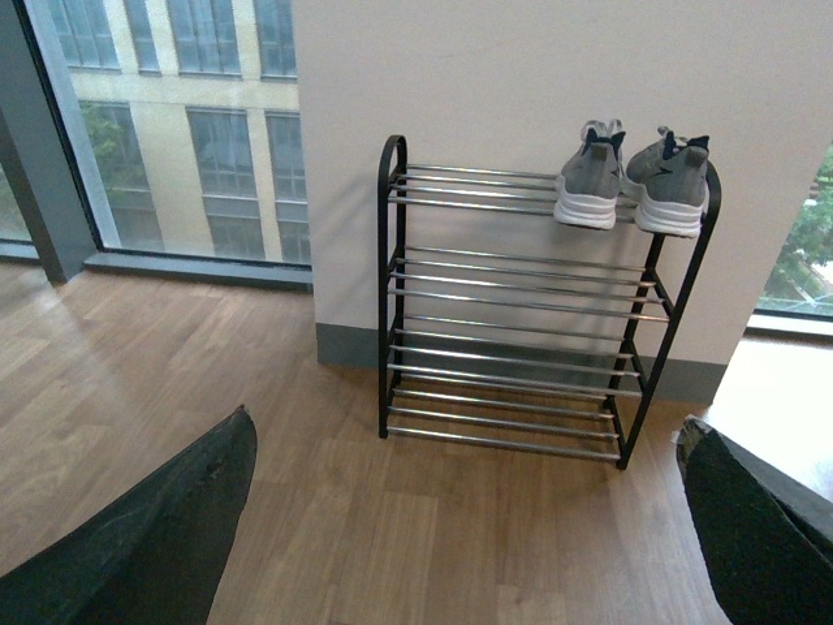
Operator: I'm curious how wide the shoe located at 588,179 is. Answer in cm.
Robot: 7.1 cm
